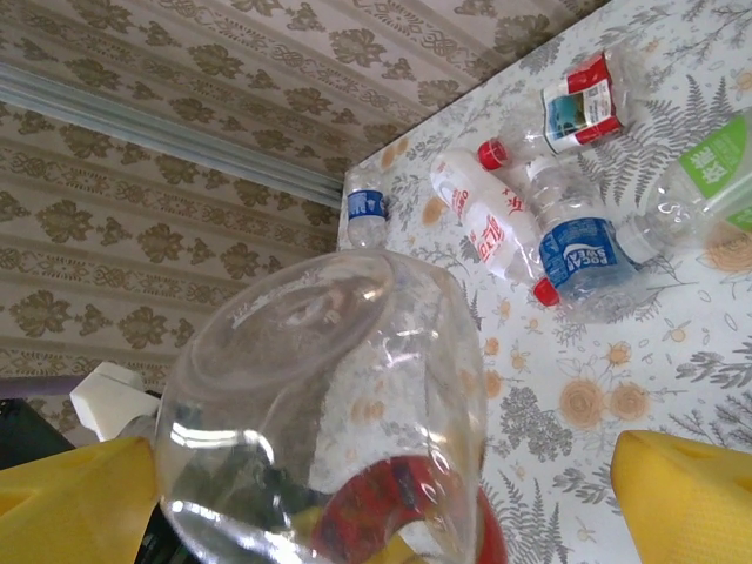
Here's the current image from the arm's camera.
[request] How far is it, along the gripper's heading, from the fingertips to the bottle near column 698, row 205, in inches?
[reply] 8.7 inches more.
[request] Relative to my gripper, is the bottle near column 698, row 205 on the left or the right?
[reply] I'm going with right.
